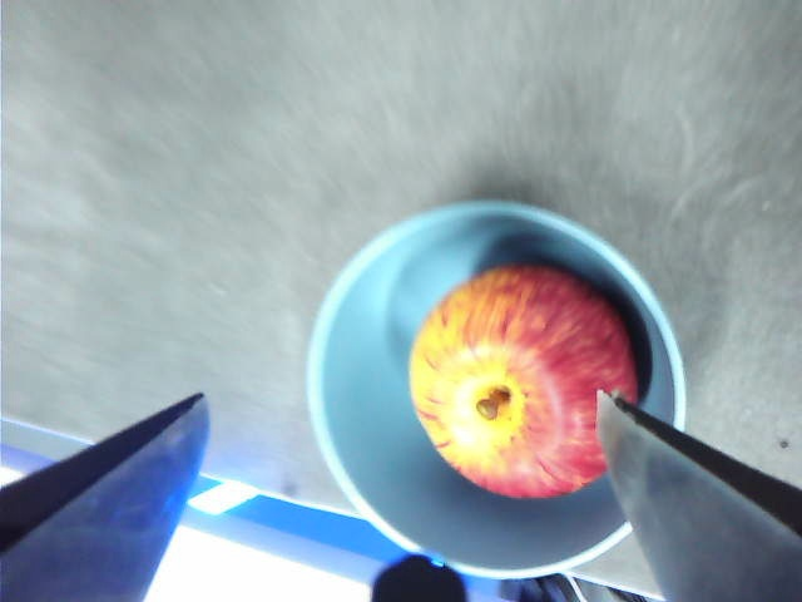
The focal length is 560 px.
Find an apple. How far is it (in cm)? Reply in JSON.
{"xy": [516, 351], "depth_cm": 16.4}
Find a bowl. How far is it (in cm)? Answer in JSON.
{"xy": [382, 458], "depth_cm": 21.5}
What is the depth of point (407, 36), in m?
0.238
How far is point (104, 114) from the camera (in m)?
0.284
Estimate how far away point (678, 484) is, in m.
0.084
